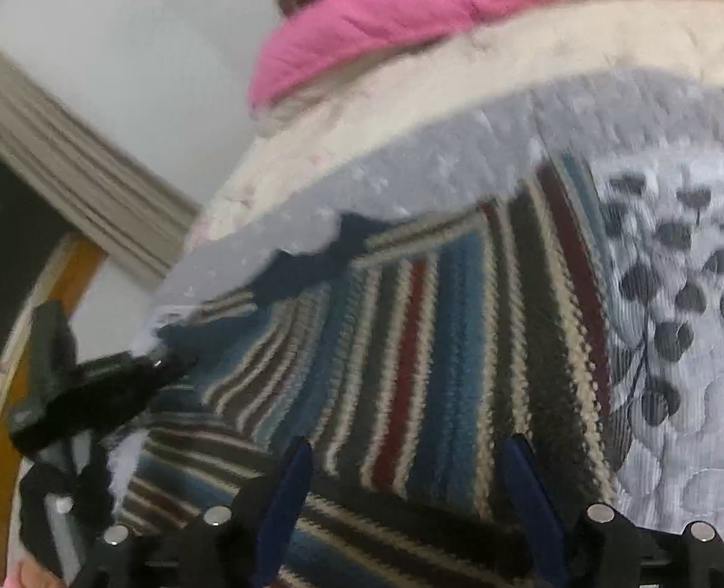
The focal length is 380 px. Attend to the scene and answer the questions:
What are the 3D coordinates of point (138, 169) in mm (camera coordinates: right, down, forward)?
(-880, -508, 1211)

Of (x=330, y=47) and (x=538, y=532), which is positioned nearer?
(x=538, y=532)

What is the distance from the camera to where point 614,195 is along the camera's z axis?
167 mm

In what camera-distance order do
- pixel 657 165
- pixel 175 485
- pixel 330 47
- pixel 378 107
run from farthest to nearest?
pixel 330 47 > pixel 378 107 > pixel 175 485 > pixel 657 165

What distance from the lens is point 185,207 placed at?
1.361 m

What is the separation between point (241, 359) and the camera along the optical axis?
0.342 meters

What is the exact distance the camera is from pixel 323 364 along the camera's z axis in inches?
9.97

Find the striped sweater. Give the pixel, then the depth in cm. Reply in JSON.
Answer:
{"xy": [426, 367], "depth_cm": 18.8}

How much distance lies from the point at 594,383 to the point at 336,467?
14.4 cm

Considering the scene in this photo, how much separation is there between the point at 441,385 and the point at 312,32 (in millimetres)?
861

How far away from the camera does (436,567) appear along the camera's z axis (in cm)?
13.0

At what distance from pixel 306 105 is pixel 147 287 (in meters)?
0.888

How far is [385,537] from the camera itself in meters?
0.158

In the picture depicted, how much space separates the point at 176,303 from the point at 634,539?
0.709 meters

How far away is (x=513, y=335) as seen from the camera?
152 mm

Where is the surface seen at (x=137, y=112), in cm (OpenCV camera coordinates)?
(-95.1, -77.9, 121.4)

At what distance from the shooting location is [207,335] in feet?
1.451

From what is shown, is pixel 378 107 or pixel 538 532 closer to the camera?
pixel 538 532
